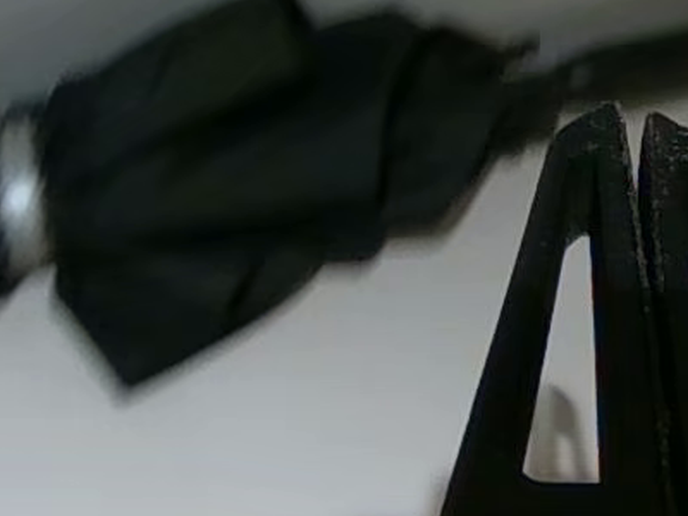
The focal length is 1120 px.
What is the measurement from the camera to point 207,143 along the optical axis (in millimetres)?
327

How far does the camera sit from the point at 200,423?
342 millimetres

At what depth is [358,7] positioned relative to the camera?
0.391 metres

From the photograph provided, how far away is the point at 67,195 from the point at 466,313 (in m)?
0.126

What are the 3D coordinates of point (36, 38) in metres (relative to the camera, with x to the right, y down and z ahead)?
(-0.093, -0.069, 0.364)

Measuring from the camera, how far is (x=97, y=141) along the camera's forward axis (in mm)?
330

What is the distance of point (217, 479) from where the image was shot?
33.4 cm

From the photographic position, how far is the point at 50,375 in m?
0.347

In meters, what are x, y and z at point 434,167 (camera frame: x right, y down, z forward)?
(0.028, -0.028, 0.341)

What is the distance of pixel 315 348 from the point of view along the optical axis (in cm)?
35.5

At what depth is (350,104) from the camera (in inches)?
12.65

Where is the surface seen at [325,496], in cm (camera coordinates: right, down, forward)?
(-0.4, 6.8, 33.3)

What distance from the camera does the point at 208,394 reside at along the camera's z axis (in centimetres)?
34.6
